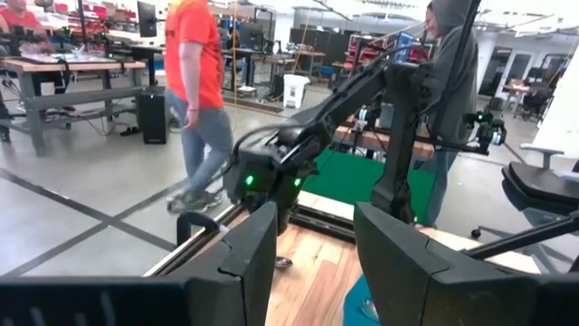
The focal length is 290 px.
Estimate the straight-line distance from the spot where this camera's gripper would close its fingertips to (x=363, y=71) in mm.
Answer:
442

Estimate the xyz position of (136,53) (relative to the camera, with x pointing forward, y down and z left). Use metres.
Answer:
(3.665, -1.406, 1.958)

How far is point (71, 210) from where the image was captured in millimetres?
2112

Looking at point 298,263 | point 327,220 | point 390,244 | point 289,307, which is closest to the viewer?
point 390,244

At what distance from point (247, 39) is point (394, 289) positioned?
572.3 cm

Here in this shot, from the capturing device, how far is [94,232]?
6.296ft

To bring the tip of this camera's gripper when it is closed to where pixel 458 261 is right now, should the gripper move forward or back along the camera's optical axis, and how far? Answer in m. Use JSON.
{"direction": "back", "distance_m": 0.046}

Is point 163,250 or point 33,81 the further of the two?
point 33,81

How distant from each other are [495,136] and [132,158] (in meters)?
3.124

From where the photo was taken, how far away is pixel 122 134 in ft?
11.864

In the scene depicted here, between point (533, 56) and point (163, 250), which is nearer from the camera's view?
point (163, 250)

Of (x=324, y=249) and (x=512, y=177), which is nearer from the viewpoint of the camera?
(x=324, y=249)

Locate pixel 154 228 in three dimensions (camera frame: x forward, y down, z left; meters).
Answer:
(2.023, 0.439, 0.951)

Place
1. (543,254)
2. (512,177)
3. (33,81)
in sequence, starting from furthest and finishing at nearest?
1. (33,81)
2. (543,254)
3. (512,177)

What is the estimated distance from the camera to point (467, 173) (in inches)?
134.71

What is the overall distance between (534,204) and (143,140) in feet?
12.232

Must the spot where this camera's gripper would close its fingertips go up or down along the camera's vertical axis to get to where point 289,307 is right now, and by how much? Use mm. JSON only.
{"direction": "down", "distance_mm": 232}

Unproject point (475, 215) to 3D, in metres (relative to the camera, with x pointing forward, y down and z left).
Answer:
(2.519, 0.438, -1.596)

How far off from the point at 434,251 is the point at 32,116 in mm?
3735

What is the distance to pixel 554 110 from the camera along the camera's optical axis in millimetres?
3302

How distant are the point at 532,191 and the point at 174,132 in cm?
376.8

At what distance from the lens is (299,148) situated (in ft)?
1.483

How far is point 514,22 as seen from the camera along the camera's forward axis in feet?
13.441

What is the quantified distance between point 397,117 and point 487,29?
490.0 cm

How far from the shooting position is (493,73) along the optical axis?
171.52 inches

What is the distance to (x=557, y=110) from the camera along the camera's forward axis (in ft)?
10.731

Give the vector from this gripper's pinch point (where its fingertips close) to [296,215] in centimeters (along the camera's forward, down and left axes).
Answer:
(66.1, 11.1, -0.3)
